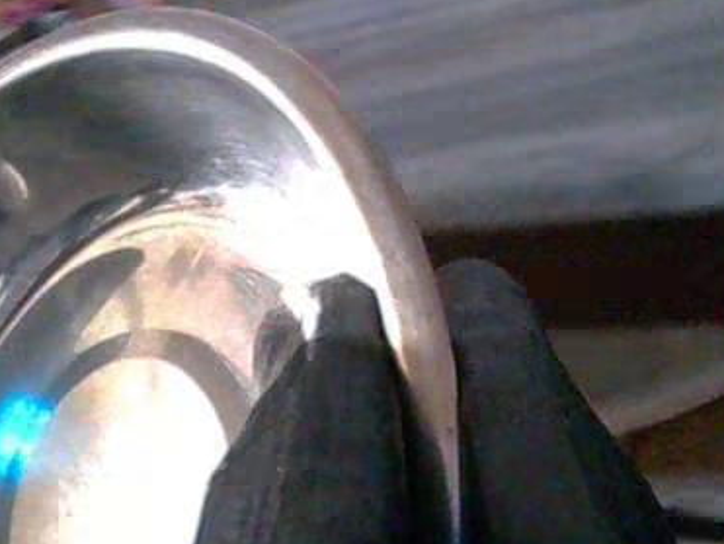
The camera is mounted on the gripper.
viewer distance to the spot at pixel [438, 394]: 73 millimeters.
sensor-to-spot at pixel [123, 484] distance: 140 millimeters.
steel plate in view: Yes.
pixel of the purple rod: Not visible.
